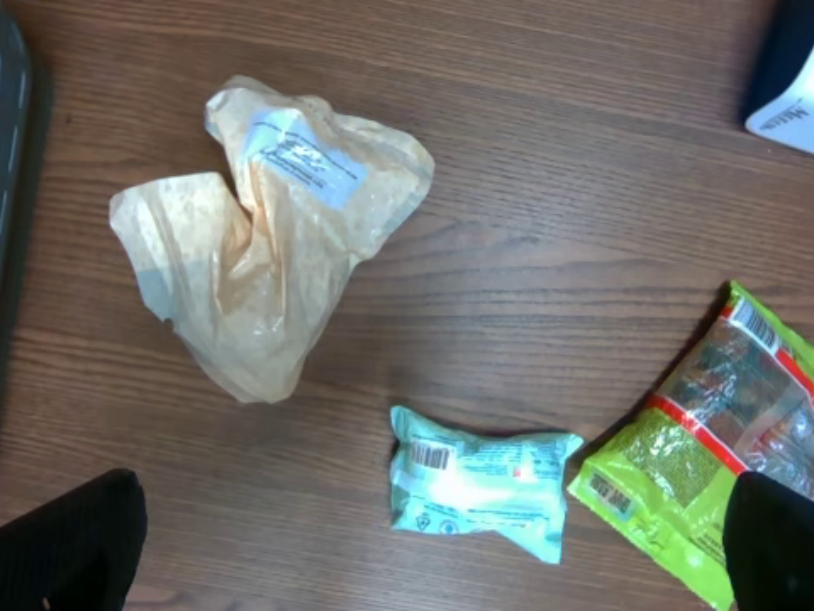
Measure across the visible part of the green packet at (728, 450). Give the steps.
Physical span ≈ 18.3 cm
Edge pixels: (644, 552), (813, 348)
Apparent span = √((813 - 644)² + (552 - 348)²) = 265 px
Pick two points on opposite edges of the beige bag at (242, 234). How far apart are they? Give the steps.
Physical span ≈ 15.8 cm
Edge pixels: (177, 331), (329, 108)
Apparent span = √((329 - 177)² + (331 - 108)²) = 270 px
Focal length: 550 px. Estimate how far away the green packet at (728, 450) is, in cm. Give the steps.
Depth = focal length × physical span / apparent span = 550 × 18.3 / 265 = 38.0 cm
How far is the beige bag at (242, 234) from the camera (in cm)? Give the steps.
Depth = focal length × physical span / apparent span = 550 × 15.8 / 270 = 32.2 cm
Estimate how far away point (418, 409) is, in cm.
37.8
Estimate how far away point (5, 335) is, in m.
0.358
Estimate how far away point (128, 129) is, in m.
0.354
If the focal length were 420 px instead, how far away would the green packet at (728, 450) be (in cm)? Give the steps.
Depth = focal length × physical span / apparent span = 420 × 18.3 / 265 = 29.0 cm
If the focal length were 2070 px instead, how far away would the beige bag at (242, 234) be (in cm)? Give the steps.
Depth = focal length × physical span / apparent span = 2070 × 15.8 / 270 = 121.1 cm
